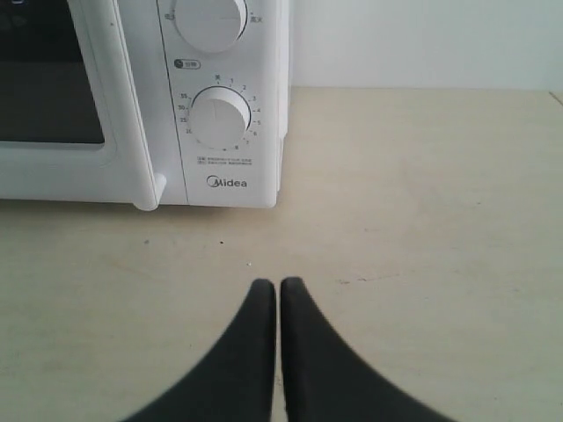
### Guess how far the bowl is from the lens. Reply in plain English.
There isn't a bowl in this view.

### Which is nearer in depth, point [339, 343] or point [283, 210]? Reply in plain English.
From the camera's viewpoint, the closer of point [339, 343] and point [283, 210] is point [339, 343].

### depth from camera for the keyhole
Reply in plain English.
The camera can't see the keyhole from here.

### Locate the knob panel and estimate the distance from the camera (millimetres).
[222, 119], 328 mm

